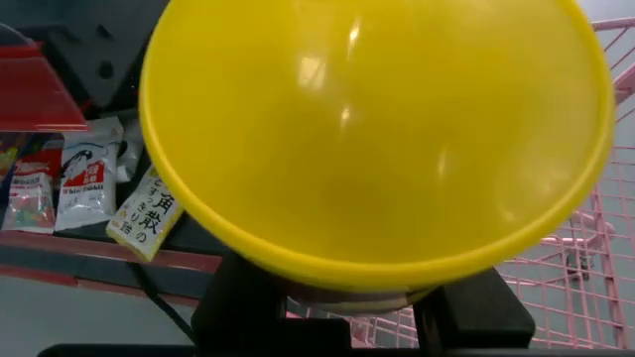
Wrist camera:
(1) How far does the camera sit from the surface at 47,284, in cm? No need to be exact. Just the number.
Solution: 110
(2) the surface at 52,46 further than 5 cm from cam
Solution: Yes.
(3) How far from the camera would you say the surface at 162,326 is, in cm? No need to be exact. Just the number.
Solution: 96
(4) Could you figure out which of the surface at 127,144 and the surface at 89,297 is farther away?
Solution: surface at 89,297
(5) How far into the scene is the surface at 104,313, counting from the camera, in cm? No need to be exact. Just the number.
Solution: 101
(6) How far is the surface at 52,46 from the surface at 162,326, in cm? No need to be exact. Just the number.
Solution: 102
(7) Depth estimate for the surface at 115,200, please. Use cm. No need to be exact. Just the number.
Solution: 61
